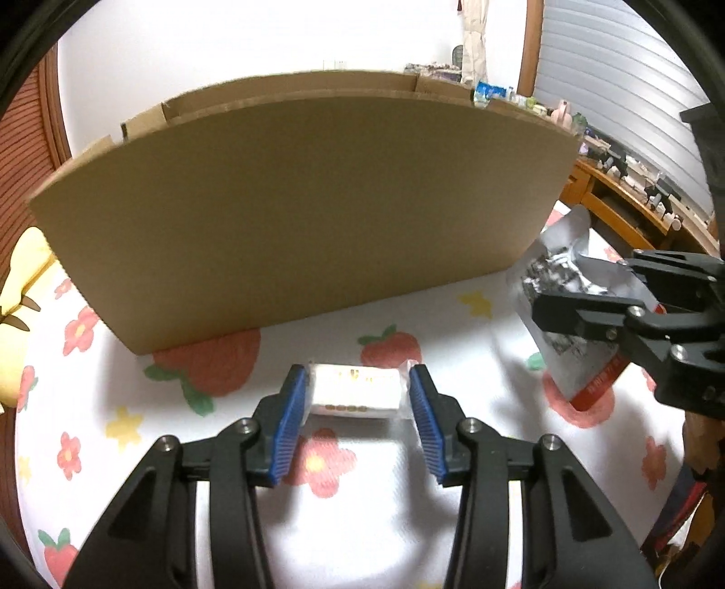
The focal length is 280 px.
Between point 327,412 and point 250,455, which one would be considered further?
point 327,412

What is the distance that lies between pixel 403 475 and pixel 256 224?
128mm

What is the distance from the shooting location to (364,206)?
11.5cm

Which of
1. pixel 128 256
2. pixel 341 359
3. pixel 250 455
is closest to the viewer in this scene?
pixel 250 455

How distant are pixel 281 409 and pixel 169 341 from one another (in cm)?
10.3

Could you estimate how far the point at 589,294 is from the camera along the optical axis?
0.086m

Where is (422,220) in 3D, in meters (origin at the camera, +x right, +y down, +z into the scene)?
(0.031, -0.040, 0.133)

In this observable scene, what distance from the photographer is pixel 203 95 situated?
0.654 ft

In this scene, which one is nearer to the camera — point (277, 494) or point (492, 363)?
point (277, 494)

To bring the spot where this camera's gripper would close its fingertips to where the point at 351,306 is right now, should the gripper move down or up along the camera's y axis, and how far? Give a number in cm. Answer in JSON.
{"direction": "up", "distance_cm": 3.1}

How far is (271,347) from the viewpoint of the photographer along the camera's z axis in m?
0.152

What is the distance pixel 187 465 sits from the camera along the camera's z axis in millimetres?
61

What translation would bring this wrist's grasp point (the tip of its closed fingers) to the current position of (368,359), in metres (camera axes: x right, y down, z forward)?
(0.004, -0.003, 0.021)

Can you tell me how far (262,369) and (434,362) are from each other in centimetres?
9.6

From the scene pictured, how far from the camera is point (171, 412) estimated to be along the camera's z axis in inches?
4.67

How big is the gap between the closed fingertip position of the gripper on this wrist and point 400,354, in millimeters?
33

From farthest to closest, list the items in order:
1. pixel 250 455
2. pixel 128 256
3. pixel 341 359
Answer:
pixel 341 359, pixel 128 256, pixel 250 455

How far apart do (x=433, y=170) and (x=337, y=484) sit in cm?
14.7

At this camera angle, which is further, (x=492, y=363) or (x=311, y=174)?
(x=492, y=363)

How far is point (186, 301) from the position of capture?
121 millimetres

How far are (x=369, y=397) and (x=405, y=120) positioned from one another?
0.111m

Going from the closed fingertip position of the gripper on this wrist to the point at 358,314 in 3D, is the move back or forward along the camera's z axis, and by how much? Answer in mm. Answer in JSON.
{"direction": "forward", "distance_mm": 40}

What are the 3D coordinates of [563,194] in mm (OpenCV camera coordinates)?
(933, -490, 959)

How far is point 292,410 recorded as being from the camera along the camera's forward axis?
0.089m

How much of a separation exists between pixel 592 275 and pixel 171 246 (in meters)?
0.184

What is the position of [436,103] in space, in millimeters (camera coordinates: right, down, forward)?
(29, -75, 83)

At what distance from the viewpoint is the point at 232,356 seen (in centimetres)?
14.6
